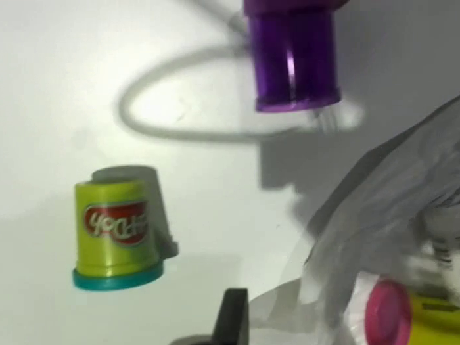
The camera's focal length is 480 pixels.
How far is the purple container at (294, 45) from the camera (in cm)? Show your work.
Physical span ≈ 4.1 cm
Edges: (254, 63), (334, 57)
Span in the image = √((334 - 254)² + (63 - 57)²) = 80 px
Distance from the camera = focal length · physical span / span in the image = 480 · 4.1 / 80 = 24.6 cm
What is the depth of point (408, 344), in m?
0.29
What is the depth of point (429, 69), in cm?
28.0
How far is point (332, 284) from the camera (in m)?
0.27
